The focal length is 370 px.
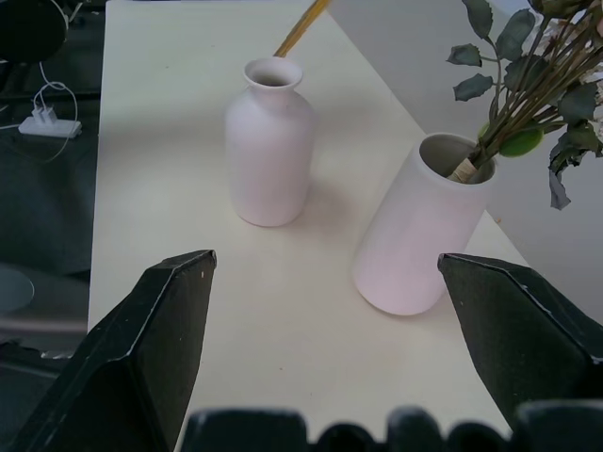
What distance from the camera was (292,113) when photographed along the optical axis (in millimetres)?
278

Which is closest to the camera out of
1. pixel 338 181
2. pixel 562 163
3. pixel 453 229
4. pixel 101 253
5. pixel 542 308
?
pixel 542 308

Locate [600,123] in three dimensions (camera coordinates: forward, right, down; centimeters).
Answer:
(17.7, 14.7, -4.9)

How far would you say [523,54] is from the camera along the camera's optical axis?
0.683 feet

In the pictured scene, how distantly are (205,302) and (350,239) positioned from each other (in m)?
0.27

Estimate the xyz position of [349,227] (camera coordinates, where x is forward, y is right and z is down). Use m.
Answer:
(0.370, 0.052, 0.001)

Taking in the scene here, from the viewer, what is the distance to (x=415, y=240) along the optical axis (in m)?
0.25

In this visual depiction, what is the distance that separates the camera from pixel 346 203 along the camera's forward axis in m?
0.39

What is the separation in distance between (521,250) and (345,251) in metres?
0.18

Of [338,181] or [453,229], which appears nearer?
[453,229]

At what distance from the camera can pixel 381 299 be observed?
0.30 metres

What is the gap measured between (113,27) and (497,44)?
592 mm

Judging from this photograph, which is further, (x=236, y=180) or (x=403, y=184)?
(x=236, y=180)

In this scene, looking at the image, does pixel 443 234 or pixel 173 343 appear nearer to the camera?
pixel 173 343

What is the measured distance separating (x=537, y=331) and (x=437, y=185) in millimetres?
165

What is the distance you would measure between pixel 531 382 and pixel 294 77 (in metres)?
0.26

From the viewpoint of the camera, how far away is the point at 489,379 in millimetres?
82

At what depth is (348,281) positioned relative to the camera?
0.33 metres

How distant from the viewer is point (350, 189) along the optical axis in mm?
403

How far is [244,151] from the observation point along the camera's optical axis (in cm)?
29.6

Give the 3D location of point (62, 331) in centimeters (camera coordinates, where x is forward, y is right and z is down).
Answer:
(43.9, -28.0, 12.7)

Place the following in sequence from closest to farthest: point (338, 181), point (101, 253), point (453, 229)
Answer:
point (453, 229), point (101, 253), point (338, 181)

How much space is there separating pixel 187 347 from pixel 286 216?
0.28 m
